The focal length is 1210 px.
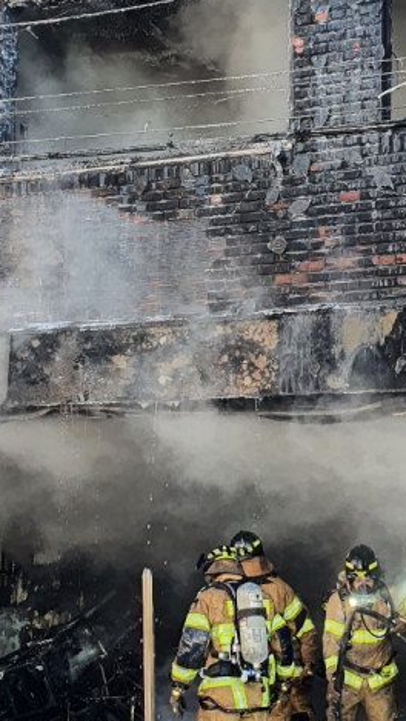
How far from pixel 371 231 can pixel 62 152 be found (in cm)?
258

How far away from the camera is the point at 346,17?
841 centimetres

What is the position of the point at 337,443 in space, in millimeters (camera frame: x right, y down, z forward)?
(1151, 706, 10385)

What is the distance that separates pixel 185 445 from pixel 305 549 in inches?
76.1

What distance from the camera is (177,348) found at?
8.69m

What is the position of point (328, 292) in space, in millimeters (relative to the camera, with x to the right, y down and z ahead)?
(859, -465, 8267)

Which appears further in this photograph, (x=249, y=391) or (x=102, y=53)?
(x=102, y=53)

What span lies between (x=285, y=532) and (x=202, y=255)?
14.8 ft

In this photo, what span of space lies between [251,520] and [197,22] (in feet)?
16.5

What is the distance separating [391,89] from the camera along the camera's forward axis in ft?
26.6

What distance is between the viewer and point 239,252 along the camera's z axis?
862 centimetres

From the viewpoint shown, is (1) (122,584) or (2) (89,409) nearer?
(2) (89,409)

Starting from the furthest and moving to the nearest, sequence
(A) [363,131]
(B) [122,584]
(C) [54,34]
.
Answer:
(B) [122,584]
(C) [54,34]
(A) [363,131]

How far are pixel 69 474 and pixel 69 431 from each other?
107cm

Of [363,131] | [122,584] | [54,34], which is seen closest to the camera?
[363,131]

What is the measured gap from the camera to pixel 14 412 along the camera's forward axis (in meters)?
9.40

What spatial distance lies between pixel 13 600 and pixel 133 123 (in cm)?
487

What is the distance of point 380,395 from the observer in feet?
27.1

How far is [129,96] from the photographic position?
1192 centimetres

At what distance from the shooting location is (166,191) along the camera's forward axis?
8.95 m

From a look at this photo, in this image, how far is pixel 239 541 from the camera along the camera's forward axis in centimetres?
887

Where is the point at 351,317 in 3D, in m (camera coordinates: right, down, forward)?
(1.00, -0.29, 8.13)

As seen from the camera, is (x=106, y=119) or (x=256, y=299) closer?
(x=256, y=299)
